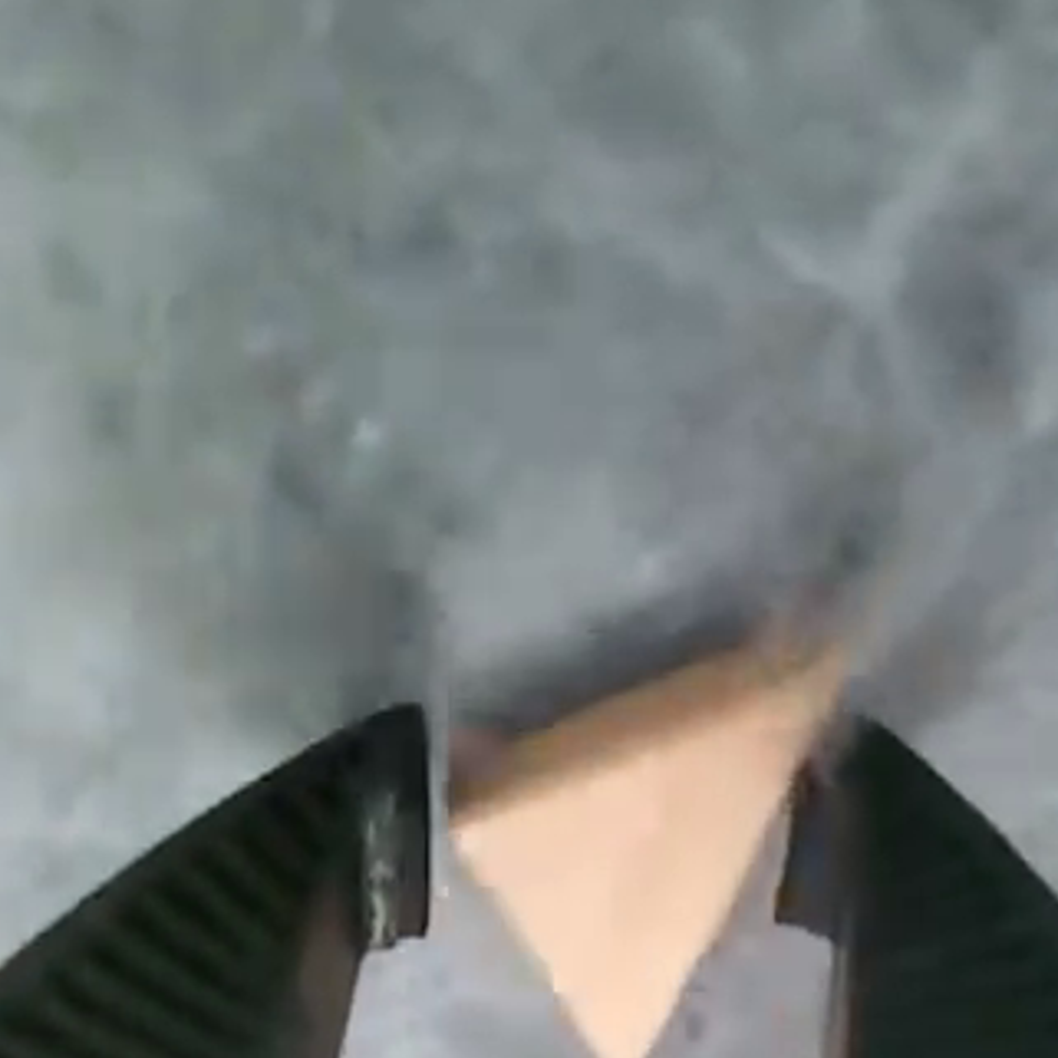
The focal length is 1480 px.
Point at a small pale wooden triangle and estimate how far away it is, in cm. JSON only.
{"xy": [614, 828], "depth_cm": 12.0}
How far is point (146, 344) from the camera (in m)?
0.110
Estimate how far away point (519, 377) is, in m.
0.110
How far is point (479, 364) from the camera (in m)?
0.110
